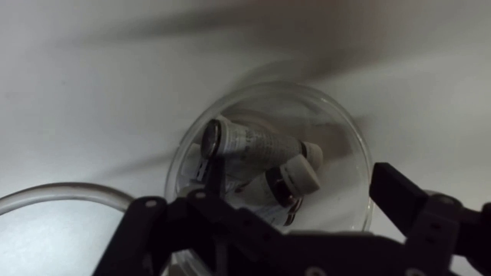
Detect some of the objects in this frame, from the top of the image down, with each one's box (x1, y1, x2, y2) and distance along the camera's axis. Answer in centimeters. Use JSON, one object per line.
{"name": "clear round container", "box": [165, 82, 372, 275], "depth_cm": 24.8}
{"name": "small white-capped bottle", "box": [201, 120, 323, 170], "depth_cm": 17.7}
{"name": "small white-capped bottle", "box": [225, 154, 320, 225], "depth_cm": 16.7}

